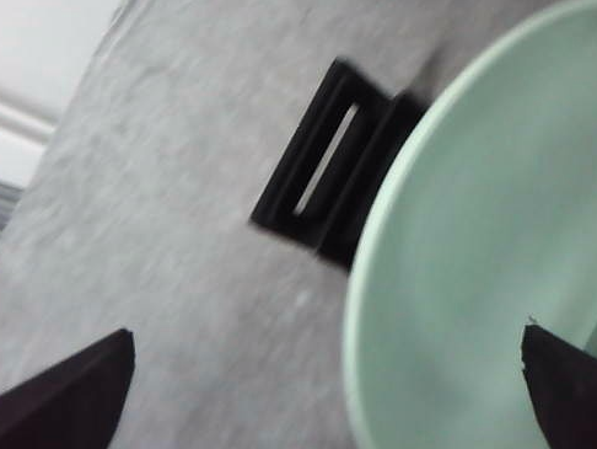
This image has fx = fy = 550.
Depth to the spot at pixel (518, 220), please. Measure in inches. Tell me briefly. The depth is 8.1 in.
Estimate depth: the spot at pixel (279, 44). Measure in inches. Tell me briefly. It's roughly 20.0 in from the lens.
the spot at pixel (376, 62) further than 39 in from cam no
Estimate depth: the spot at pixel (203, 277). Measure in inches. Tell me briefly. Estimated at 19.2 in.
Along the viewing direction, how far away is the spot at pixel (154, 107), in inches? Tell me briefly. Maybe 24.0 in.
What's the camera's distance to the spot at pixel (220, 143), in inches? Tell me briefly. The camera is 20.6 in from the spot at pixel (220, 143).
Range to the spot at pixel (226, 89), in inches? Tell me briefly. 21.2 in or so.
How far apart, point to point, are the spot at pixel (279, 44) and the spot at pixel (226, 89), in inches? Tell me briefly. It's about 2.7 in.
